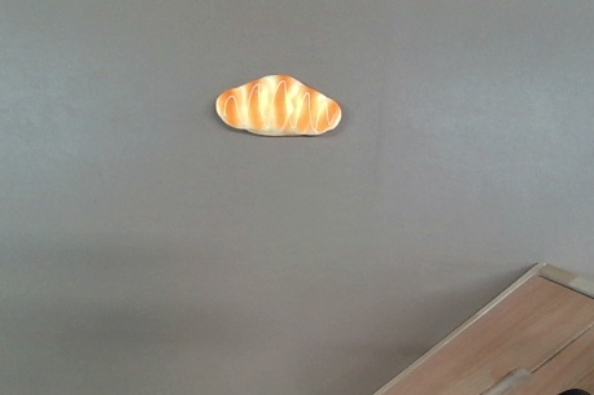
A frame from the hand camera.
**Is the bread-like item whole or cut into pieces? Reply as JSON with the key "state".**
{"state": "whole"}

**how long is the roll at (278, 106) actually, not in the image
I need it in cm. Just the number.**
13.3

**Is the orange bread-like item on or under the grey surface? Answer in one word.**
on

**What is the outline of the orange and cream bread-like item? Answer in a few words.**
like a croissant, with a raised middle and rounded ends

